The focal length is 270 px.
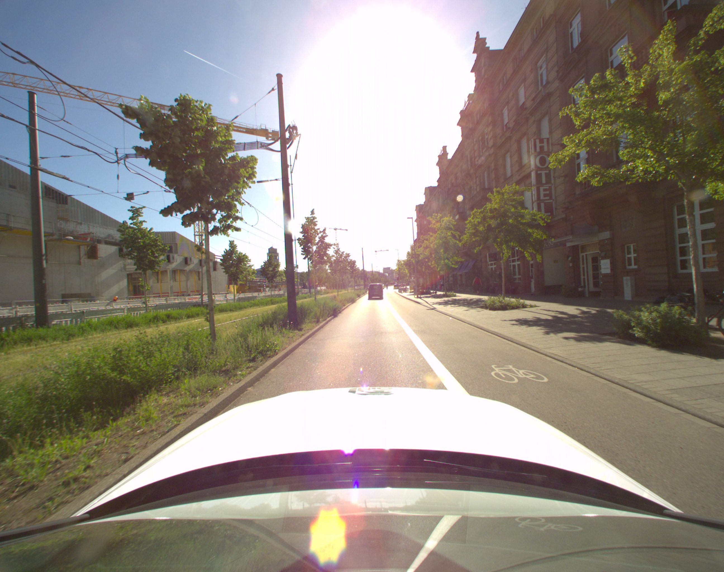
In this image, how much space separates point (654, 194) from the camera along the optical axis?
1078cm

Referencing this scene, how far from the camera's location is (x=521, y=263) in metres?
20.4

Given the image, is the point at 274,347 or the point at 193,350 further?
the point at 274,347

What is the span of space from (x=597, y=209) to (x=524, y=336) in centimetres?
1040

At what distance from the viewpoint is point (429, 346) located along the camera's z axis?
21.9 ft

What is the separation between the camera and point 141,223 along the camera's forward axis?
50.8 ft

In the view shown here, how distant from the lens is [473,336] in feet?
25.0

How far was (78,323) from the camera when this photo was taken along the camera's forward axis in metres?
12.8

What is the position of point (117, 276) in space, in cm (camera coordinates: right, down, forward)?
(-2837, -87, 3082)

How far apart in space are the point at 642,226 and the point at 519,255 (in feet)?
29.8

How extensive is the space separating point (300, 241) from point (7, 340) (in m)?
11.4

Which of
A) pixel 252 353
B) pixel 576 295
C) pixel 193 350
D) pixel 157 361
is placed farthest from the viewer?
pixel 576 295

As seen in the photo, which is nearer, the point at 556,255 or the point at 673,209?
the point at 673,209

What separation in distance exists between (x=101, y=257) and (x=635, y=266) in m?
44.1

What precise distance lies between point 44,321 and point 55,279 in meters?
21.6

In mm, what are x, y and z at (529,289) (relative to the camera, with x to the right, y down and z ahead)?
(12033, 358, 20092)

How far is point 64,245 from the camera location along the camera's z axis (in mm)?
25961

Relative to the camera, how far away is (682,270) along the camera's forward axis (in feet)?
33.8

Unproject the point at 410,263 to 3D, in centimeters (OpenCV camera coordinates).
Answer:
(669, -322, 4171)

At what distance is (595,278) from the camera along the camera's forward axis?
1529 cm

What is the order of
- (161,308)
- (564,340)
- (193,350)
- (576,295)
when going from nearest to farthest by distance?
(193,350)
(564,340)
(576,295)
(161,308)

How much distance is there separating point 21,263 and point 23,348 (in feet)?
77.2

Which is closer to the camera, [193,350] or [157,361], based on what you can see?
[157,361]
